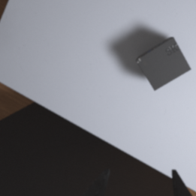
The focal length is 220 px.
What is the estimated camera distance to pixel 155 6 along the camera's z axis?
1.495 feet

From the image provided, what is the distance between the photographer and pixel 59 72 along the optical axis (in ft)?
1.800

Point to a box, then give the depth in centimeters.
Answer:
(163, 63), 39.3 centimeters

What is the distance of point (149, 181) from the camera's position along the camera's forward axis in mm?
961

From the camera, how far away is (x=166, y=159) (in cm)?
54.3

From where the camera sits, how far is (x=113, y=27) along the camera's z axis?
1.608 feet

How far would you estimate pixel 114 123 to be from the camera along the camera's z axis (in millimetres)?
551

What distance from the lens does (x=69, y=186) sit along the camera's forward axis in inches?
29.58
